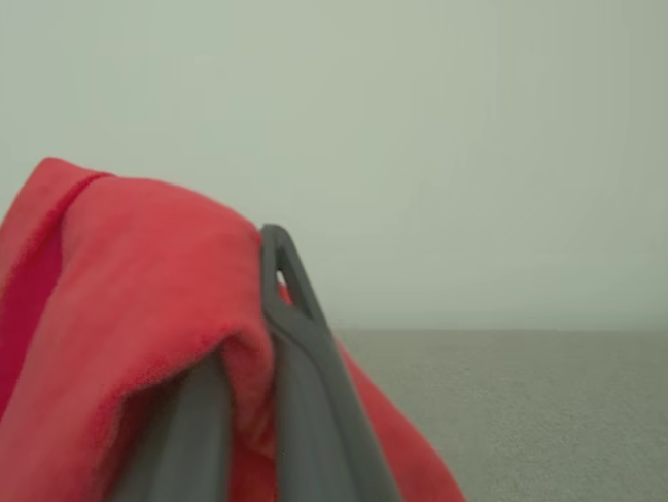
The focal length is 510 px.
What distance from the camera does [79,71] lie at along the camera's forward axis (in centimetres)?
49.2

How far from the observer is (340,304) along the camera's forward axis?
67.9 centimetres

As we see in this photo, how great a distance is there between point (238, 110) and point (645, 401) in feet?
1.486

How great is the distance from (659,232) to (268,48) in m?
0.542

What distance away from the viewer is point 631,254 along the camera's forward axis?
28.69 inches

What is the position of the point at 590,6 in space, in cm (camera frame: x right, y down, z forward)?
(26.6, -25.7, 57.6)

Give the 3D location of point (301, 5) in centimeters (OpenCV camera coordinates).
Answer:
(-3.2, -25.2, 51.3)

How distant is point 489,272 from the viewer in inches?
27.60

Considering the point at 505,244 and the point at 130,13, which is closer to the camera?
the point at 130,13

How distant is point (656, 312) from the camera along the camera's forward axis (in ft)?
2.560

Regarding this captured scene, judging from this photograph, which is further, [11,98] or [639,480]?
[11,98]

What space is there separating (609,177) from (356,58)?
0.343 metres

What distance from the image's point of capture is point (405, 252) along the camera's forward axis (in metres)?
0.665

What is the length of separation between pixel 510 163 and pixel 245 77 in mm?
323

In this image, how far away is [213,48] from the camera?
0.512m

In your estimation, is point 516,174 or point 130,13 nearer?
point 130,13

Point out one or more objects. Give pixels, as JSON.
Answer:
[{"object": "red cloth", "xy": [104, 353]}]

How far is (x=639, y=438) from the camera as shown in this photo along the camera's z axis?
426 mm
